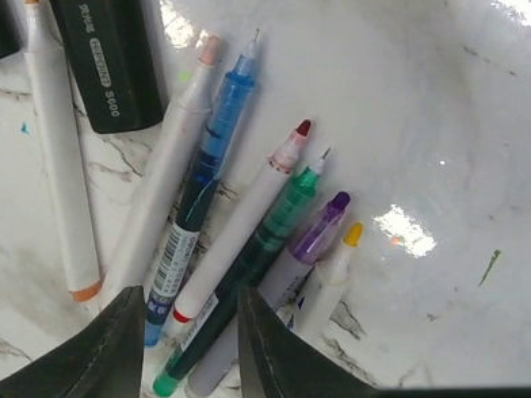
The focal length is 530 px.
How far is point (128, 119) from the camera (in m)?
0.16
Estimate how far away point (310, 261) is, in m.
0.17
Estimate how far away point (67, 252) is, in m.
0.19
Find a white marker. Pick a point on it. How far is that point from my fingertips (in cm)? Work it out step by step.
Where the fingertips would meet: pixel (190, 299), depth: about 14.9 cm
White marker: pixel (44, 53), depth: about 16.2 cm
Ahead = object depth - fingertip depth = 16.2 - 14.9 = 1.3 cm
Right of the fingertips: about -4.5 cm
Down from the fingertips: about -7.3 cm
Straight-line distance = sqrt(ahead^2 + right^2 + down^2) = sqrt(1.3^2 + (-4.5)^2 + (-7.3)^2) = 8.7 cm
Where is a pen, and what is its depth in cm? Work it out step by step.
Location: (188, 111)
Opposite edges: (147, 166), (181, 180)
Apparent size = sqrt((181 - 147)^2 + (180 - 166)^2) = 37 px
True size: about 1.1 cm
Distance = focal length * true size / apparent size = 530 * 1.1 / 37 = 15.8 cm
